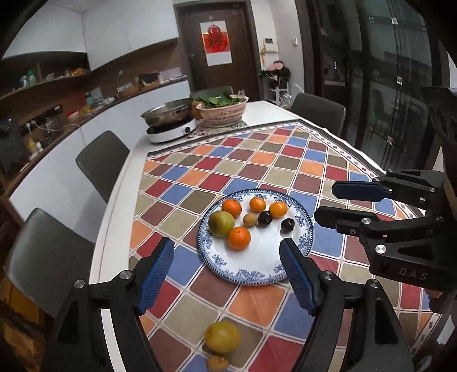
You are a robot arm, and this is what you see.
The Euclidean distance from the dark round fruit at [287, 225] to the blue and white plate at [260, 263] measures 8.5 centimetres.
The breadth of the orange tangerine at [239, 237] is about 4.0 centimetres.
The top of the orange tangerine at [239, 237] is 3.6 centimetres above the table.
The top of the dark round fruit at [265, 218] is 2.7 centimetres above the table.
